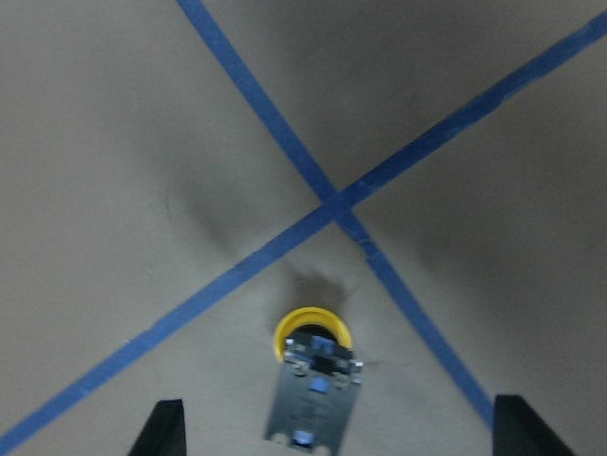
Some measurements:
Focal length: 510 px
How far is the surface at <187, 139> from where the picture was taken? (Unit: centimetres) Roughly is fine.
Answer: 25 centimetres
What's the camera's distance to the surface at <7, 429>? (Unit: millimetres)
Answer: 271 millimetres
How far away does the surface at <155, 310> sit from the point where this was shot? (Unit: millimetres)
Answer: 262 millimetres
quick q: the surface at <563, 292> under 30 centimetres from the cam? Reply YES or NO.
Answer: YES
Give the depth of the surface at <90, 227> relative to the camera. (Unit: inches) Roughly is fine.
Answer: 10 inches
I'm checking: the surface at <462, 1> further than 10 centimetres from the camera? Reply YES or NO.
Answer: YES
